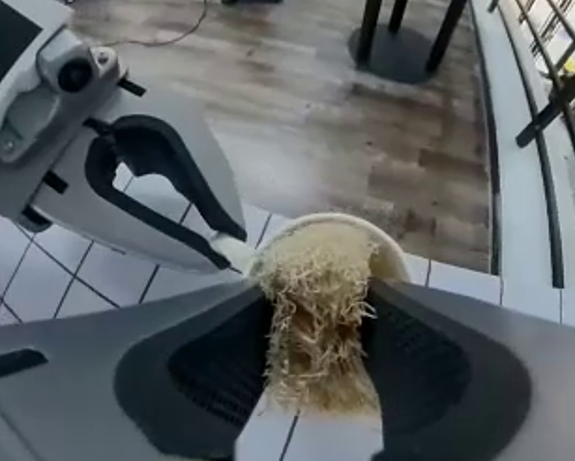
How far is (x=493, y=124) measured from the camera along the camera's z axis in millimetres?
1055

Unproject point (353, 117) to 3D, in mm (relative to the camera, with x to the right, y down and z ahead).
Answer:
(297, -511, 1194)

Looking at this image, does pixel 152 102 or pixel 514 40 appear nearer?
pixel 152 102

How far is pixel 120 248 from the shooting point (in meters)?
0.138

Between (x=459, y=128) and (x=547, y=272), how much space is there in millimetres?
759

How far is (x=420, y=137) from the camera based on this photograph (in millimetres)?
1138

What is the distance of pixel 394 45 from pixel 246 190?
1.215m

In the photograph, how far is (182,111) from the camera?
0.503ft

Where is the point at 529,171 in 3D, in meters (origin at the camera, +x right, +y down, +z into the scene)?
(1.038, -0.192, 0.949)

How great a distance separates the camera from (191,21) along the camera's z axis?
1.485m

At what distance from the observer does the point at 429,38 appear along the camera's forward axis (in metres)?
1.371

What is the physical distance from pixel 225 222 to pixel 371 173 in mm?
1036

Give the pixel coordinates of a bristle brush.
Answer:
(313, 362)

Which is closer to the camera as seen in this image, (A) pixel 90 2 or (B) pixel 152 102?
(B) pixel 152 102

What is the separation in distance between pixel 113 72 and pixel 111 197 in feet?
0.231

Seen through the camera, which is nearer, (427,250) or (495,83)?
(427,250)

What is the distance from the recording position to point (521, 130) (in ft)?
3.325

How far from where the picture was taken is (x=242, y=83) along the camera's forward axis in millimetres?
1283
